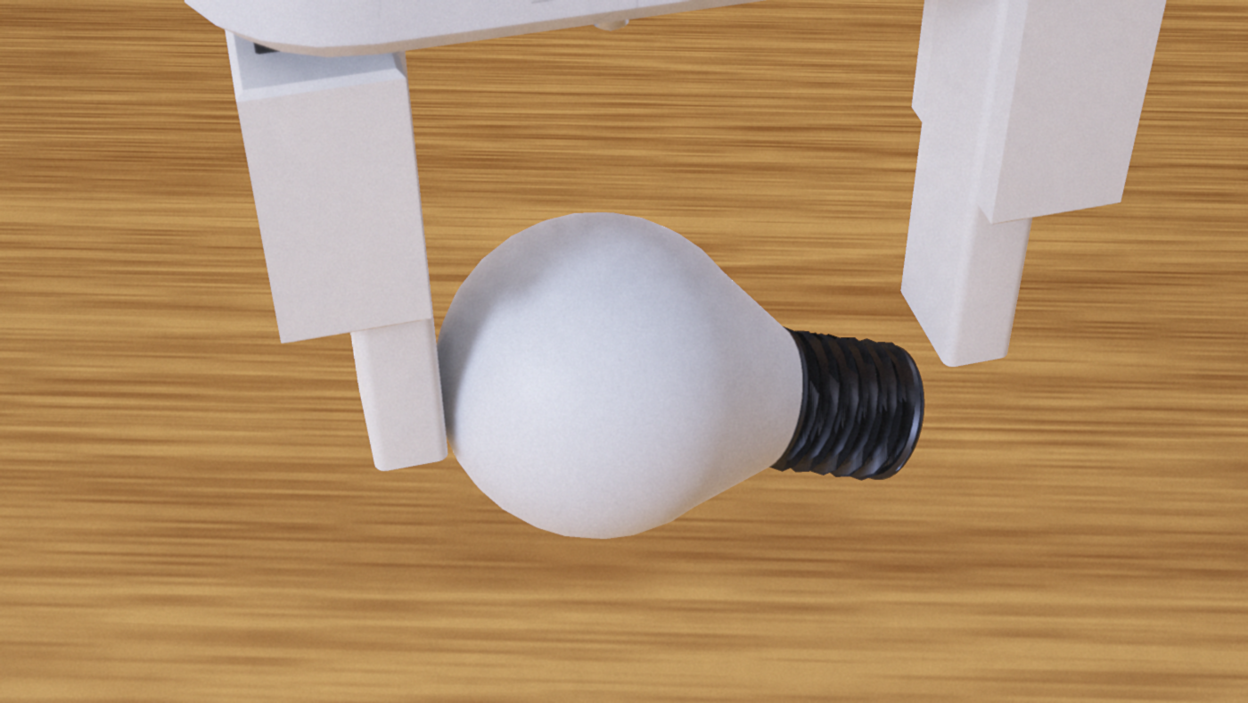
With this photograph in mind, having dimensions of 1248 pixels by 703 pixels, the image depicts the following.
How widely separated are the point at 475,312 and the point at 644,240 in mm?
30

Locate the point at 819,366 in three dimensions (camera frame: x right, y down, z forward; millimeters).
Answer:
(34, 3, 301)

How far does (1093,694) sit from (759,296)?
0.177 metres

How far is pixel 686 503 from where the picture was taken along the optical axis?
283 mm

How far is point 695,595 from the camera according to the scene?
393mm

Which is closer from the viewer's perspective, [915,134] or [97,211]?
[97,211]

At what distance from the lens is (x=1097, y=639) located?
0.382m

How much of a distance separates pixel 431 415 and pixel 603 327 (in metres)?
0.031

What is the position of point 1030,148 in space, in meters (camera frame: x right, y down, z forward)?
(0.062, -0.031, 0.262)

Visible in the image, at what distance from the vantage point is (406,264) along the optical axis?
246 mm

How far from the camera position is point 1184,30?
0.689 meters

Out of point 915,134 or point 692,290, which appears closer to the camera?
point 692,290

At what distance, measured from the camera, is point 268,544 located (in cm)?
40.8

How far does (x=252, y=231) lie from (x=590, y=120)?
0.440ft

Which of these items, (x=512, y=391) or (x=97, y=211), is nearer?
(x=512, y=391)

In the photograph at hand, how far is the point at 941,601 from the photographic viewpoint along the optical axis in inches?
15.44

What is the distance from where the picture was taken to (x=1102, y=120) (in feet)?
0.858
